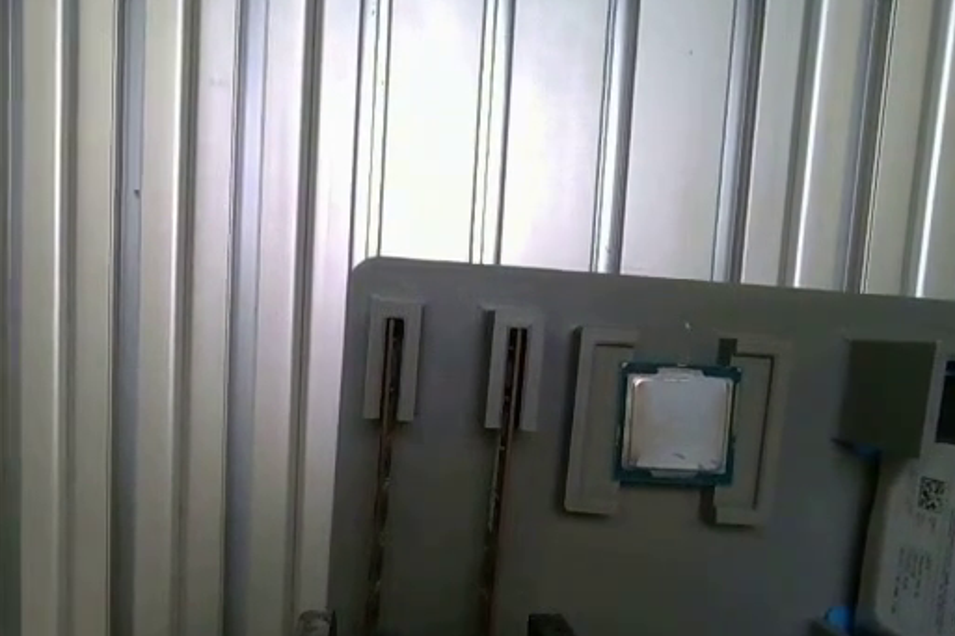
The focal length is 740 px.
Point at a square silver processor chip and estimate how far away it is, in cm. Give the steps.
Location: (674, 430)
Edges: (674, 482), (681, 367)
Apparent size = √((681 - 674)² + (482 - 367)²) = 115 px
True size ≈ 3.5 cm
Depth = focal length · true size / apparent size = 740 · 3.5 / 115 = 22.5 cm
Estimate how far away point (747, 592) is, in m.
0.239
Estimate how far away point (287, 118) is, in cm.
23.4
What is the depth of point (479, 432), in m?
0.235
